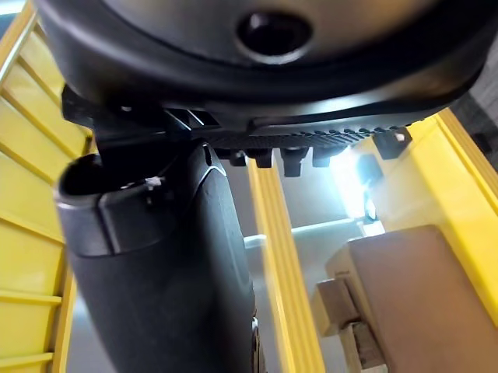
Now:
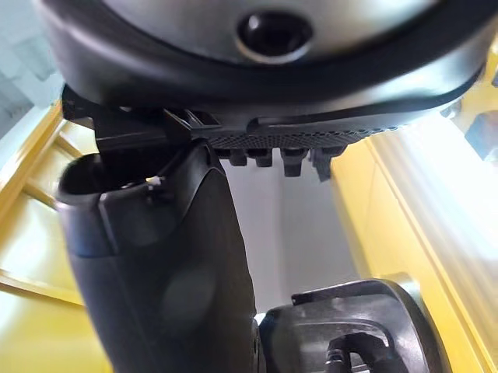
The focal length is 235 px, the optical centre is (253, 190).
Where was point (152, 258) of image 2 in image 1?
on the gripper
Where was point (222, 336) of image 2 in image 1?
on the gripper
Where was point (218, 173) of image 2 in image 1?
on the gripper
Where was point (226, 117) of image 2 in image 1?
on the gripper
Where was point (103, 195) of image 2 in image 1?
on the gripper
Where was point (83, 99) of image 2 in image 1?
on the gripper
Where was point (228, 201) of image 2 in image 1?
on the gripper
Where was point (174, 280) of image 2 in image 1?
on the gripper
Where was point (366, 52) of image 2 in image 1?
on the gripper
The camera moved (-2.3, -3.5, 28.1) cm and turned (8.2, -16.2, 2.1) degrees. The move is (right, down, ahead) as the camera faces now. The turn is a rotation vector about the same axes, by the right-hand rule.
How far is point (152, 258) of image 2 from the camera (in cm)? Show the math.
In image 1: it moves with the camera, so can't triangulate
Estimated depth: about 5.0 cm
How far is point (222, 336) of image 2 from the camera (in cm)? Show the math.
In image 1: it moves with the camera, so can't triangulate
Estimated depth: about 6.8 cm
